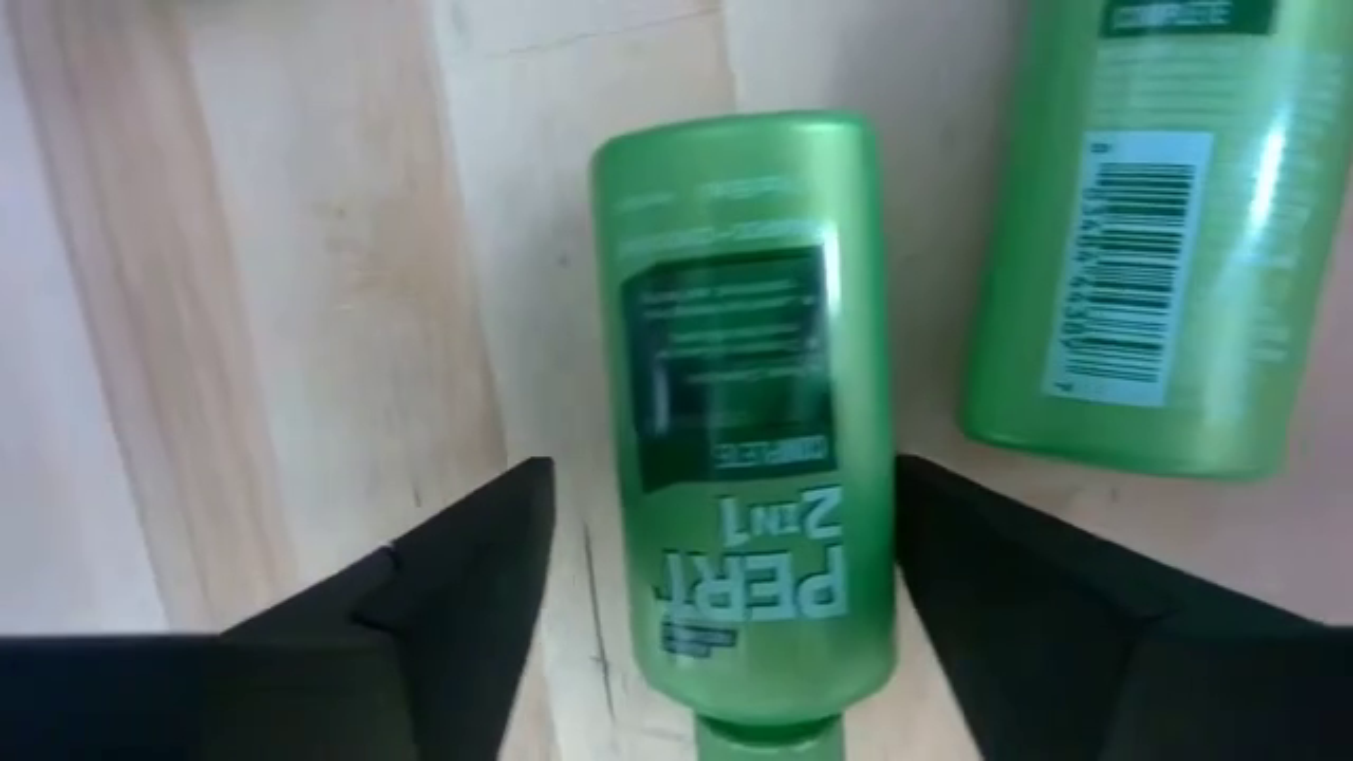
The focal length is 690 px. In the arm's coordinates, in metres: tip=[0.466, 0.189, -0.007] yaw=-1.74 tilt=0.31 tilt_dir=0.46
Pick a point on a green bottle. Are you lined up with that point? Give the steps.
Green bottle: pixel (734, 197)
Going straight down, the gripper lands at: (738, 495)
Error right in the image ≈ 0.002 m
Error up in the image ≈ 0.042 m
Image right, in the arm's axes = (cos(yaw), sin(yaw)) = (cos(-1.74), sin(-1.74)) = (-0.168, -0.986)
Image up, in the arm's axes = (-sin(yaw), cos(yaw)) = (0.986, -0.168)
Move = error right × image right + error up × image up = 0.002 × (-0.168, -0.986) + 0.042 × (0.986, -0.168) = (0.041, -0.009) m
Goal = tip + move = (0.466, 0.189) + (0.041, -0.009) = (0.507, 0.180) m
Distance to move = √(0.041² + (-0.009)²) = 0.042 m
Lined up (within 0.02 m)? 0.042 ≥ 0.02, so no
